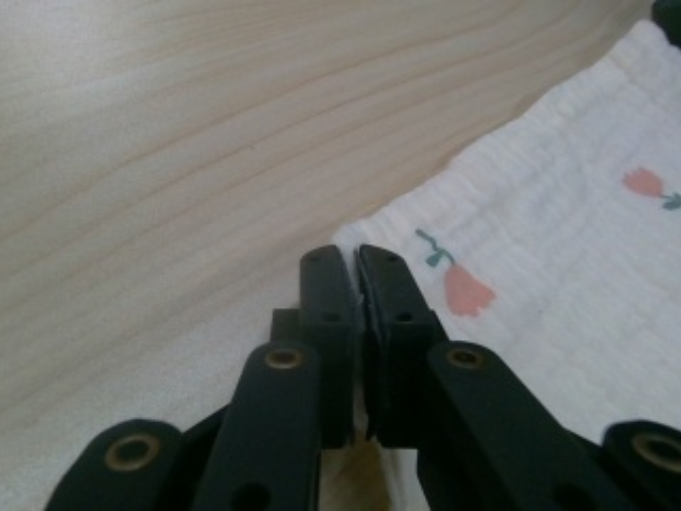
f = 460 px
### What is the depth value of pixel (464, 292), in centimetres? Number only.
13.4

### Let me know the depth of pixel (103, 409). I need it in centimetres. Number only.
9.0

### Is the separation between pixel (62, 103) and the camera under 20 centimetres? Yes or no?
Yes.

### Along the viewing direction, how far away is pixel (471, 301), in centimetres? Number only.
13.3

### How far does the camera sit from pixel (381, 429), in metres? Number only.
0.078

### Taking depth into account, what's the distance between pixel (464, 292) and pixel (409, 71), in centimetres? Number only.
9.4

